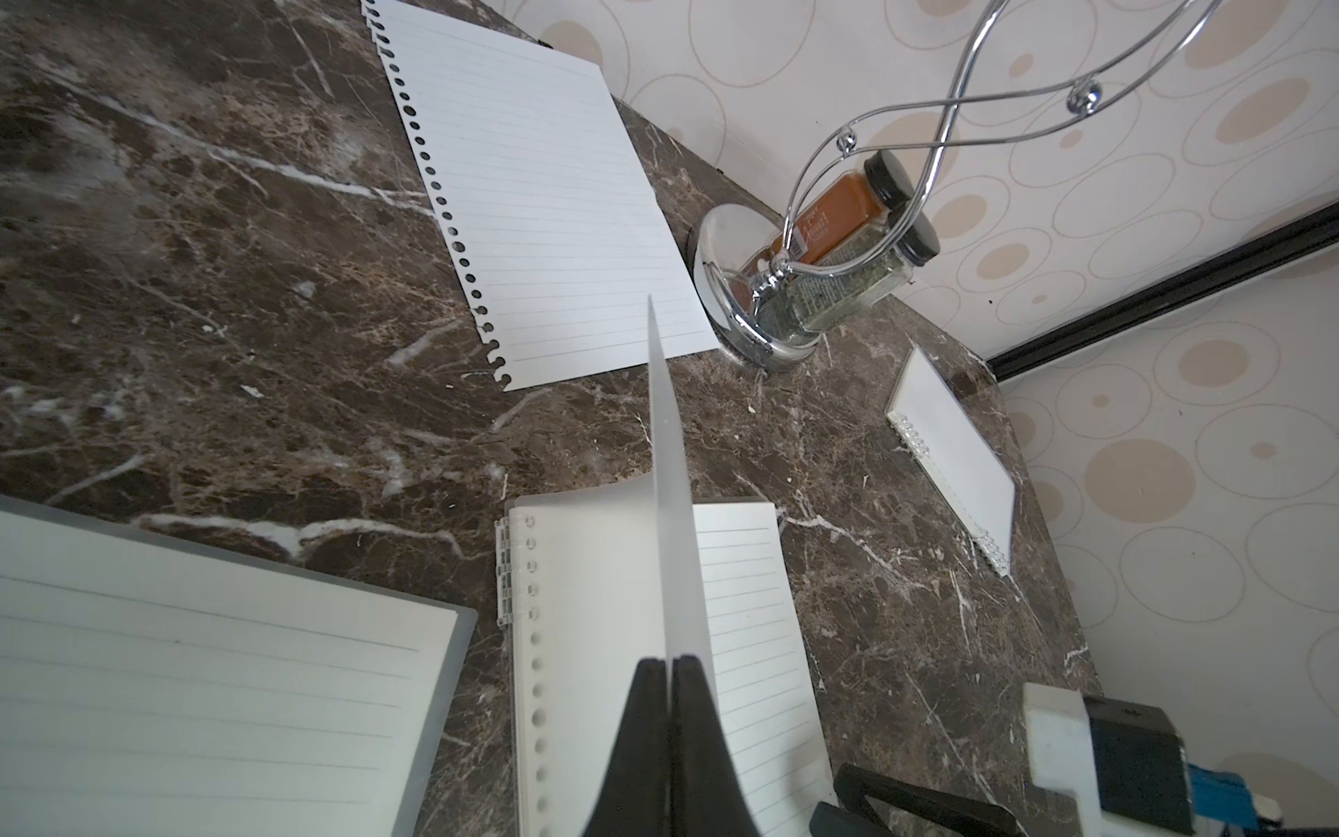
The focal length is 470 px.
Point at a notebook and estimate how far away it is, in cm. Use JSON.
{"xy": [927, 416], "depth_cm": 51.3}
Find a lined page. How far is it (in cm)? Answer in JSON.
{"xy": [555, 231], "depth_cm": 30.4}
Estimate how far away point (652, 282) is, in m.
0.34
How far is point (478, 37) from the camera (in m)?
0.33
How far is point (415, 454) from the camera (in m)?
0.21
